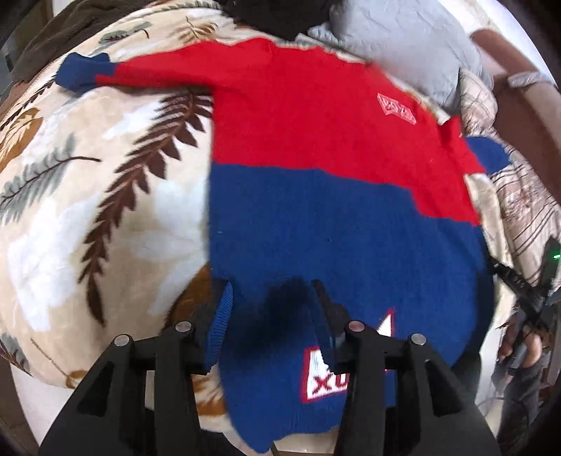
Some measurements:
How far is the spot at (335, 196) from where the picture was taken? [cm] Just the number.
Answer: 16.1
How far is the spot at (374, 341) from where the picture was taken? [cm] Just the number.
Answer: 6.5
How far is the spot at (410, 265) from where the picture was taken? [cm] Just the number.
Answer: 15.8
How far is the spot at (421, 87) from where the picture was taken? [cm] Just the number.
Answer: 37.2
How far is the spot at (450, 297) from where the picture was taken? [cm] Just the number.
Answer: 16.0
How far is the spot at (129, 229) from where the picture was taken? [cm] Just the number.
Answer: 12.2
